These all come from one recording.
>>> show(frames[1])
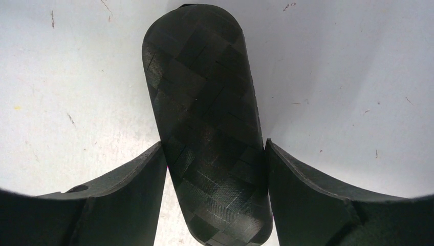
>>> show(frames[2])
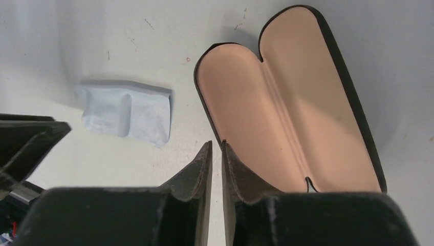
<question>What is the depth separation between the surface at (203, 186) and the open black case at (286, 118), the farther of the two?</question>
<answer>11.3 centimeters</answer>
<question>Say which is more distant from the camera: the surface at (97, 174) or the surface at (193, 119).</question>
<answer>the surface at (97, 174)</answer>
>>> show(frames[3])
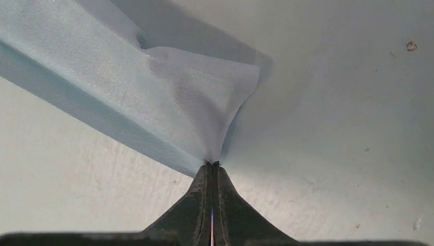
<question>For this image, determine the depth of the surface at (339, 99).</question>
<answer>14.4 centimeters</answer>
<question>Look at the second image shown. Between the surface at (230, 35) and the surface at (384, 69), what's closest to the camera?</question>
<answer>the surface at (384, 69)</answer>
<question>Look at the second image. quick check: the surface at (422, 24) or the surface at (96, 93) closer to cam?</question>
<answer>the surface at (422, 24)</answer>
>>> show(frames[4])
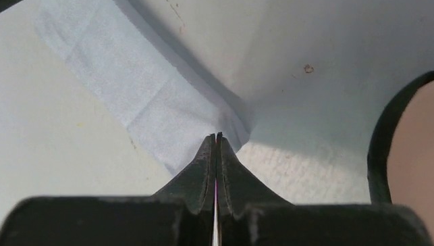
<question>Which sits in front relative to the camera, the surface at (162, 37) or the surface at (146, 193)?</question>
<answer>the surface at (162, 37)</answer>
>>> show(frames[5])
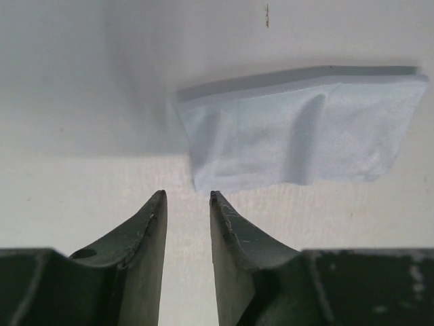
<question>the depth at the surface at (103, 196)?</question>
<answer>17.8 centimeters</answer>
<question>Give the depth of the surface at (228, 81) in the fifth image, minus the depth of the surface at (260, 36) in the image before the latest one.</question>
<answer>3.0 centimeters</answer>
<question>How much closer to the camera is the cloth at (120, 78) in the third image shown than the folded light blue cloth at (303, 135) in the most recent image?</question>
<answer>3.4 centimeters</answer>
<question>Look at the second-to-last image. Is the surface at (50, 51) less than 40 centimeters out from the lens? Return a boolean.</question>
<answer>true</answer>
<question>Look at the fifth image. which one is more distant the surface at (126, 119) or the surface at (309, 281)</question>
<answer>the surface at (126, 119)</answer>
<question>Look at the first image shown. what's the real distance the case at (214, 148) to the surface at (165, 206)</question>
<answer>9.2 centimeters</answer>
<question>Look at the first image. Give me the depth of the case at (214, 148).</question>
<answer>12.2 centimeters</answer>
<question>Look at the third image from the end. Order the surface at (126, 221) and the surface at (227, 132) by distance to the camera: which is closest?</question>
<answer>the surface at (227, 132)</answer>
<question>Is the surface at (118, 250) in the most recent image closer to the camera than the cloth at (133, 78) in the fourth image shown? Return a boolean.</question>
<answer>true</answer>
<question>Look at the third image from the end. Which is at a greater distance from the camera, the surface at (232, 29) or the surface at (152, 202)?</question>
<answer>the surface at (152, 202)</answer>
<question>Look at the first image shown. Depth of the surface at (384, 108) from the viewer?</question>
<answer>14.9 centimeters</answer>
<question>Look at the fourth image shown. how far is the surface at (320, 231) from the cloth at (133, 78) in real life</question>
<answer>15.2 centimeters</answer>
